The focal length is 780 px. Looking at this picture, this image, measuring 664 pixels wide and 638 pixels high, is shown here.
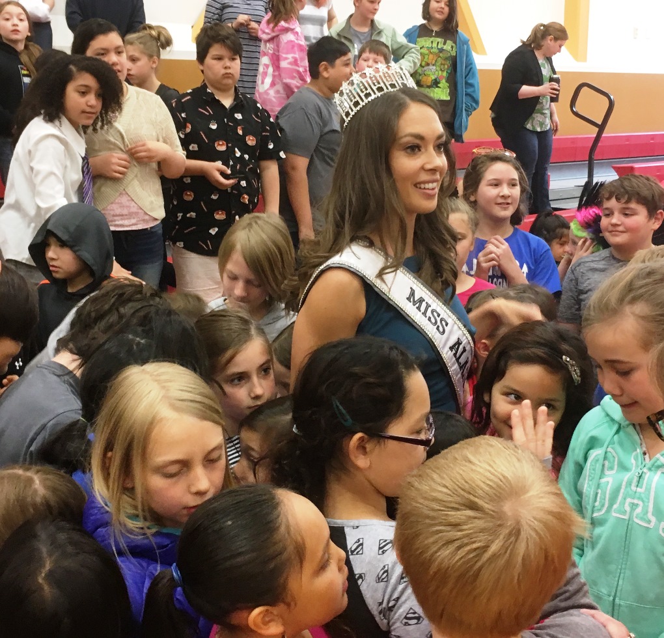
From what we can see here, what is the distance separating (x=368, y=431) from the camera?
1.36m

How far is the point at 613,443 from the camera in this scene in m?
1.60

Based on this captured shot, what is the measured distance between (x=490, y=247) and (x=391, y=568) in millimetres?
1813

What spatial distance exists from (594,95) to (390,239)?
9.53m

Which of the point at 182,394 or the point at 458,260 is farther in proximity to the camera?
the point at 458,260

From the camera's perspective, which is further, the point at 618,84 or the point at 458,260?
the point at 618,84

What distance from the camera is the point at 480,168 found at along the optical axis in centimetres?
322

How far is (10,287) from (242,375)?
0.62 m

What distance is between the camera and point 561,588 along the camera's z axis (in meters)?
1.22

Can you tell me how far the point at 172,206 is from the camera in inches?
138

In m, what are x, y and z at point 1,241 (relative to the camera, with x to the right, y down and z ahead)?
(-1.24, -0.29, 2.91)

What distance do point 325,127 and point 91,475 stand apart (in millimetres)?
2559

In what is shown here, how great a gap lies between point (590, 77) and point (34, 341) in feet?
30.0

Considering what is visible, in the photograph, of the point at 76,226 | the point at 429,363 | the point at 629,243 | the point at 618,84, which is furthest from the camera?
the point at 618,84

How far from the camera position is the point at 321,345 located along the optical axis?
1.54 meters

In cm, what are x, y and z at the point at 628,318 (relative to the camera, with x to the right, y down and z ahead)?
(58, 0, 152)

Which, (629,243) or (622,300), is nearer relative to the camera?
(622,300)

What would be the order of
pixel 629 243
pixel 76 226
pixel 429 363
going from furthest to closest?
pixel 629 243, pixel 76 226, pixel 429 363

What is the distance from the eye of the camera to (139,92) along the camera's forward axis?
3268mm

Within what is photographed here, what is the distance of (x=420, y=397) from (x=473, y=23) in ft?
29.7

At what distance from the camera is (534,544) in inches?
39.6

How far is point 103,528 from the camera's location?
4.43 ft

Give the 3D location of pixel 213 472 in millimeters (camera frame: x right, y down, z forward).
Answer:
(-216, 278, 1407)
